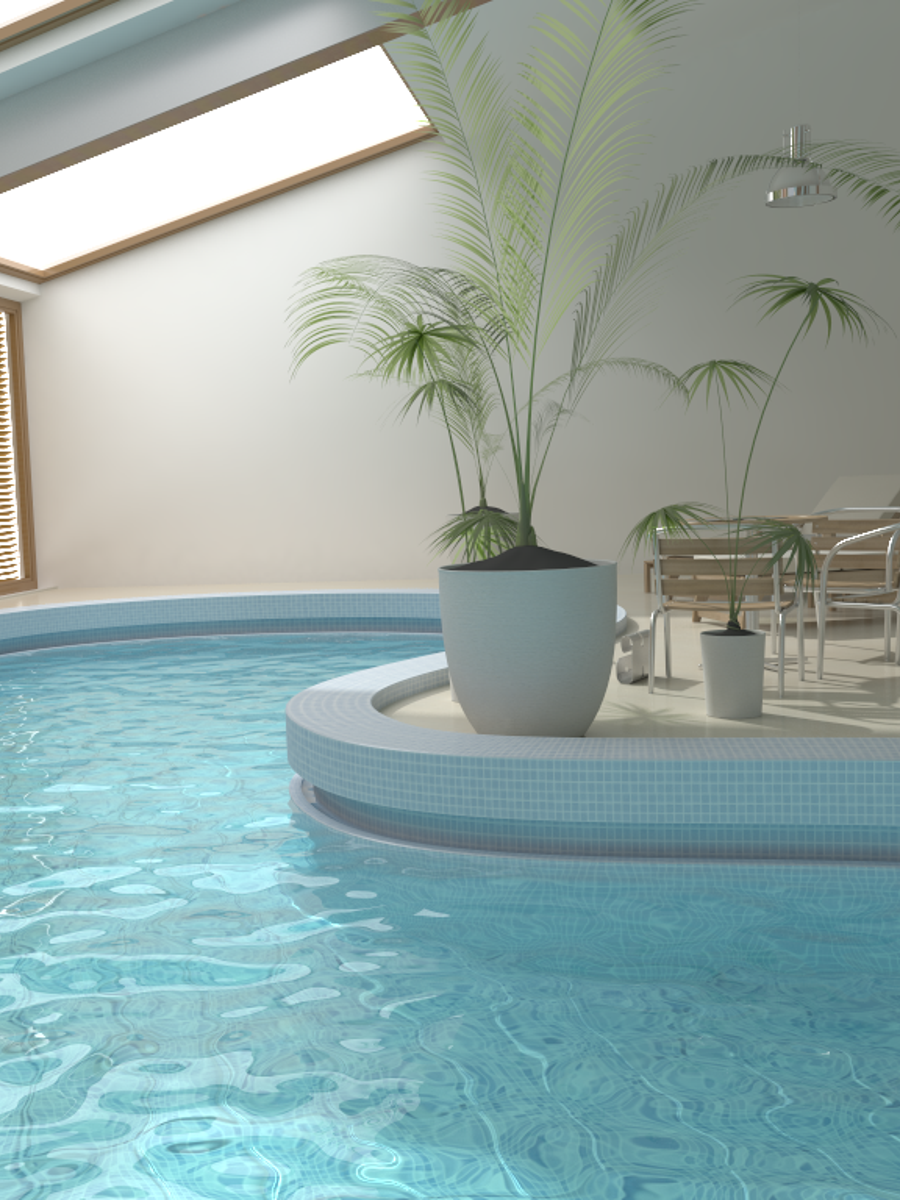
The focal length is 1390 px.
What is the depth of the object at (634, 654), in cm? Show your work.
Edges: (632, 633), (631, 683)
True span ≈ 23.7 cm
Span in the image = √((632 - 631)² + (683 - 633)²) = 50 px
Distance = focal length × true span / span in the image = 1390 × 23.7 / 50 = 658.9 cm
